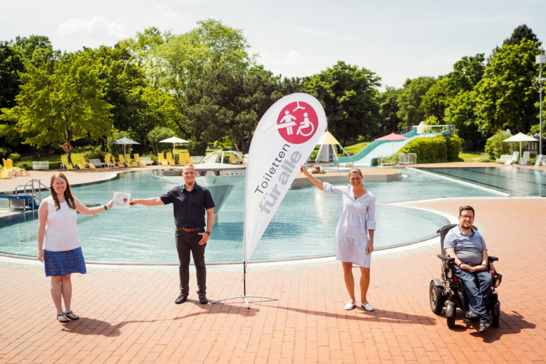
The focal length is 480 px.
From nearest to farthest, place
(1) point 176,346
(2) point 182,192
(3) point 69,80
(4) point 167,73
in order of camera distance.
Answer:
(1) point 176,346, (2) point 182,192, (3) point 69,80, (4) point 167,73

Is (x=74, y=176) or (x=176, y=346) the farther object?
(x=74, y=176)

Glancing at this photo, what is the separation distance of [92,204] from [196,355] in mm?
13213

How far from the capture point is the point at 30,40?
65453mm

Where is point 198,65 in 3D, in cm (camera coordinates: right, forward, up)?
(-869, 5611, 1355)

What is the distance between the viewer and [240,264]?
27.4ft

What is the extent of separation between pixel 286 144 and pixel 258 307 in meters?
2.09

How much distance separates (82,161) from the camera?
127 ft

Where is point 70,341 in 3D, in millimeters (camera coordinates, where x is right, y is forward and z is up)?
(-2122, 5059, -1672)

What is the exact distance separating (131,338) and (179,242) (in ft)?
4.59

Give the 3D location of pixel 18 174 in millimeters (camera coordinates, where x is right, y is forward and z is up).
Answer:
(-16489, 31232, 485)

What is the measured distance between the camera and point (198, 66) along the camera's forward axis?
184ft

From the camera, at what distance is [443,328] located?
530 centimetres

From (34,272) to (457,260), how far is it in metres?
6.54

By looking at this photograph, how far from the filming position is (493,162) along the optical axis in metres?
43.7

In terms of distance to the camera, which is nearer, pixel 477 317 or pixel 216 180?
pixel 477 317

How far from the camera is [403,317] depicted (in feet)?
18.6

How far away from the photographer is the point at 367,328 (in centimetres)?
533

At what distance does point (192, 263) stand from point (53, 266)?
3381 mm

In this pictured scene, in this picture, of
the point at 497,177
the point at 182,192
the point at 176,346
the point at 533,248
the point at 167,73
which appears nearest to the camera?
the point at 176,346

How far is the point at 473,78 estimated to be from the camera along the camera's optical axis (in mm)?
63678

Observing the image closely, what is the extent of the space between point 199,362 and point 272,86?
4212 cm

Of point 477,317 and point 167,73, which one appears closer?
point 477,317
